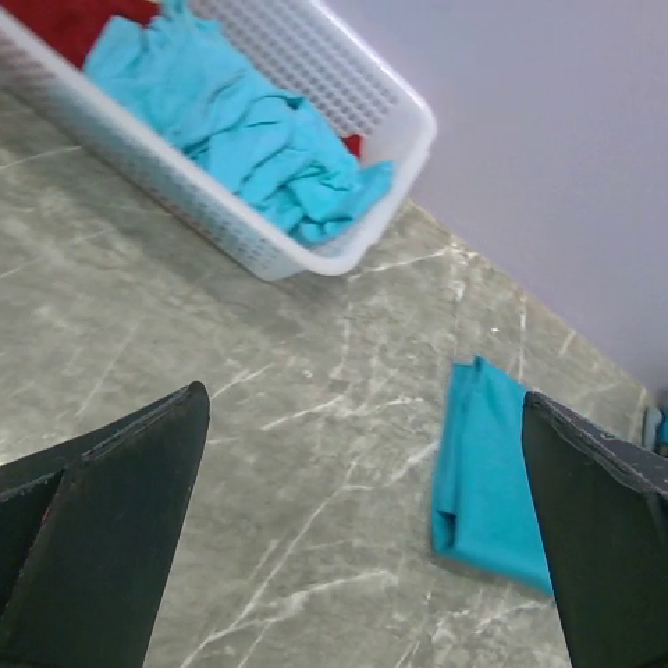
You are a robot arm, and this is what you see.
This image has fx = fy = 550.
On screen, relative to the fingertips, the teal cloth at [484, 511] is lower.
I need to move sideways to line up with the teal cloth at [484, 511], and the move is 9 cm right.
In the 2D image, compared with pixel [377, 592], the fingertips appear higher.
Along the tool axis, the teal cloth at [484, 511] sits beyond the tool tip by 11 cm.
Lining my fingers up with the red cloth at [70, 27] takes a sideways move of 23 cm left.
